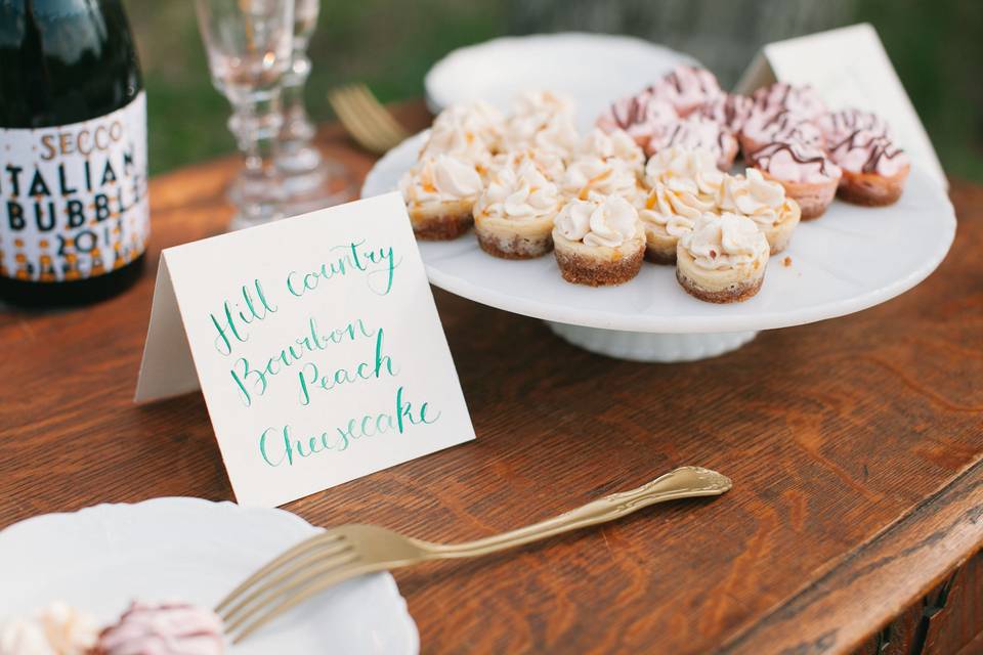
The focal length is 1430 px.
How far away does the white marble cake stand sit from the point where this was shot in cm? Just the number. 63.0
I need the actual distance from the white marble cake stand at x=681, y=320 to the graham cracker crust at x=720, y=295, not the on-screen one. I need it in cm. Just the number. 2.8
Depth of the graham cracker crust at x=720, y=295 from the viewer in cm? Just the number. 64.5
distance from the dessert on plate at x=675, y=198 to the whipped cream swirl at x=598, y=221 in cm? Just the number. 5.0
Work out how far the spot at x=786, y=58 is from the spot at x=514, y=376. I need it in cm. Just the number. 28.1
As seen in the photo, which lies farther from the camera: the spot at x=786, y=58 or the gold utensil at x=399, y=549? spot at x=786, y=58
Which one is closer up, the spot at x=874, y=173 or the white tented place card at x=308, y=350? white tented place card at x=308, y=350
